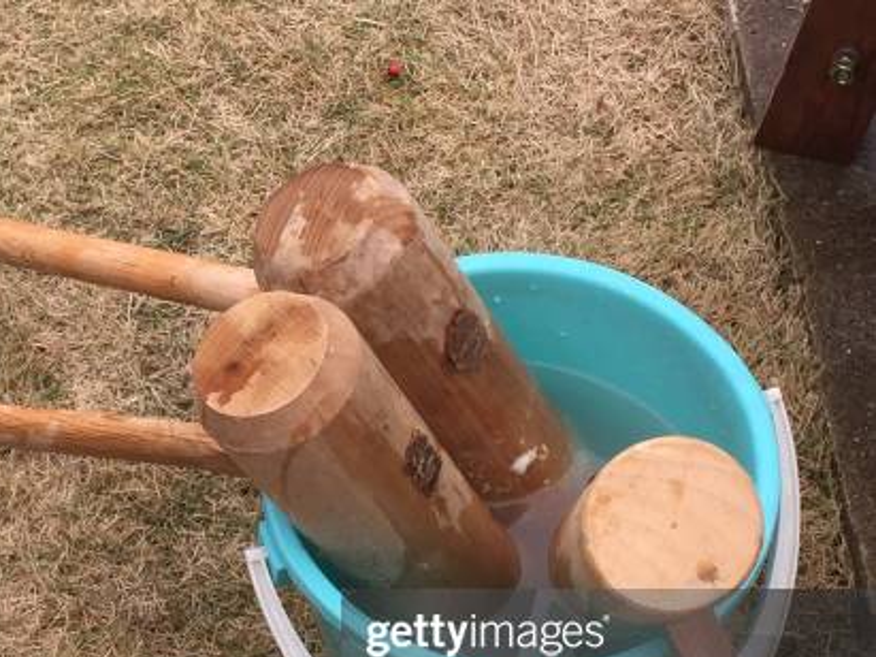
Is the cut end of wood at [663, 530] small enough across to fit a 20 cm opening?

Yes.

Now determine: the cut end of wood at [663, 530] or the blue plastic bucket, which is farther from the camera?

The blue plastic bucket.

How far into the scene is the wooden mallet at [290, 250], counting from the camera? Give it in cm. A rough figure will do.

109 cm.

